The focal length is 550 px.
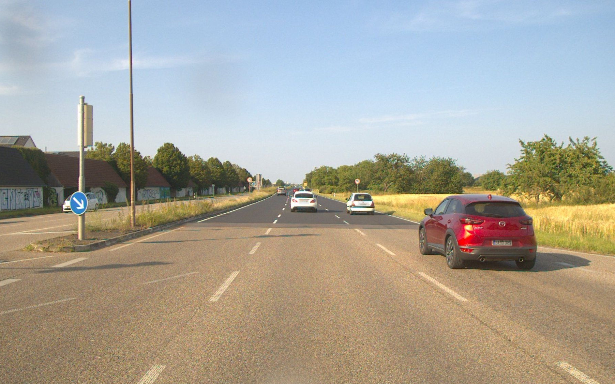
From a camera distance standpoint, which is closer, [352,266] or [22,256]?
[352,266]

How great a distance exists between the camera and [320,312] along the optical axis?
713cm

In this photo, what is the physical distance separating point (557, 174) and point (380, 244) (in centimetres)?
2927

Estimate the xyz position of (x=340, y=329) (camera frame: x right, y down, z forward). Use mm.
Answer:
(373, 1469, 6181)

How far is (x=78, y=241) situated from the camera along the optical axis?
14.7 metres

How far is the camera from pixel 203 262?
11.9 m

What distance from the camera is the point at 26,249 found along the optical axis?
13.6 metres

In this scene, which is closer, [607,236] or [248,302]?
[248,302]

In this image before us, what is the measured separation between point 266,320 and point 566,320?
3.70 meters

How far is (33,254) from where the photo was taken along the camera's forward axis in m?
13.0

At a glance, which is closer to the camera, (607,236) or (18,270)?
(18,270)

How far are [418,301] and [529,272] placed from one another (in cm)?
422

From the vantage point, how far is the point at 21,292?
8.23m

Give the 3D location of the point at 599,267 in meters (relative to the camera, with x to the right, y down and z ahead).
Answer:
(6.32, 1.56, 11.92)

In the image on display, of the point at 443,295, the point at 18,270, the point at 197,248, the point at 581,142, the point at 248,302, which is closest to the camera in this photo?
the point at 248,302

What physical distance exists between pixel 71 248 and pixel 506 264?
32.9ft

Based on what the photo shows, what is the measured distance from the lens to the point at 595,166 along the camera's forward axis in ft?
133

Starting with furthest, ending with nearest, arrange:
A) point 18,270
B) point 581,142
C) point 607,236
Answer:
point 581,142, point 607,236, point 18,270

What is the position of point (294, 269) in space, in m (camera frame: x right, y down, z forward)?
(-0.26, 1.47, 11.04)

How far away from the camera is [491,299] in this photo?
8.18 m

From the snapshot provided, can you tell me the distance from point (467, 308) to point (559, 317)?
44.5 inches

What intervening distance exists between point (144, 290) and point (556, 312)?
19.5 feet

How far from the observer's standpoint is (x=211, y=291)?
8526 millimetres
